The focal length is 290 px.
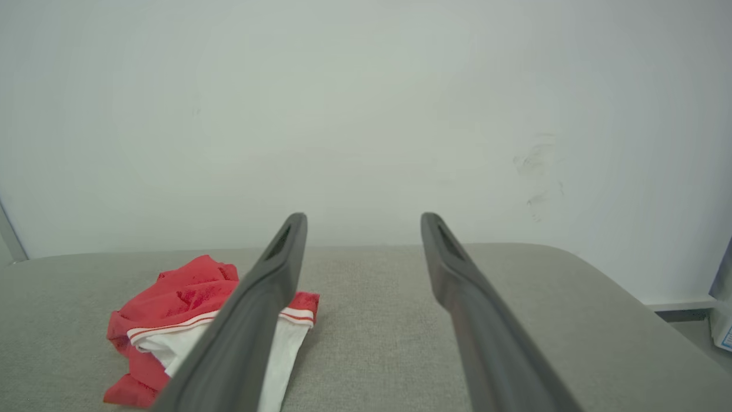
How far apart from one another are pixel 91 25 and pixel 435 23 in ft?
2.373

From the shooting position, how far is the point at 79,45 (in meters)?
0.581

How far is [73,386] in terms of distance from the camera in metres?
0.252

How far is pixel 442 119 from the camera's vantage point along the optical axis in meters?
0.601

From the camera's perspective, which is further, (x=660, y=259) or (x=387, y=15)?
(x=660, y=259)

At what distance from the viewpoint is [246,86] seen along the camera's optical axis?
0.597 meters

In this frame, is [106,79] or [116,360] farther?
[106,79]

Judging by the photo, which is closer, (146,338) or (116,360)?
(146,338)

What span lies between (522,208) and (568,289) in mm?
309

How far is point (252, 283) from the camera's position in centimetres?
7.8

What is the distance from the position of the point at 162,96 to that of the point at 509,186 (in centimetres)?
79.2

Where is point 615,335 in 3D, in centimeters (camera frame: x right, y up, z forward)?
(26.8, -13.9, 30.0)

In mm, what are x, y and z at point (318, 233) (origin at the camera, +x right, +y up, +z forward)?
(-116, -67, 697)

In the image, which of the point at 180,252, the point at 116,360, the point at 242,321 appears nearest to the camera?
the point at 242,321

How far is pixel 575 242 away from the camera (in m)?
0.678

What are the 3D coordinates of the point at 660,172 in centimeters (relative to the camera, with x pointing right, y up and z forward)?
(65.5, 7.4, 62.0)

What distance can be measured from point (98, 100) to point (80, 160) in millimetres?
166

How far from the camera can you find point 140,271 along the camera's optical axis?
17.88 inches

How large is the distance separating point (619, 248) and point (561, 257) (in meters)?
0.362

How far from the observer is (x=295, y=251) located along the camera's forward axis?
93mm

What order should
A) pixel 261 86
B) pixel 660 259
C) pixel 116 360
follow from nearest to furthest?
pixel 116 360 → pixel 261 86 → pixel 660 259

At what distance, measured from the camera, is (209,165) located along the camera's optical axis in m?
0.655

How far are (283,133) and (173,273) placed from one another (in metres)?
0.387
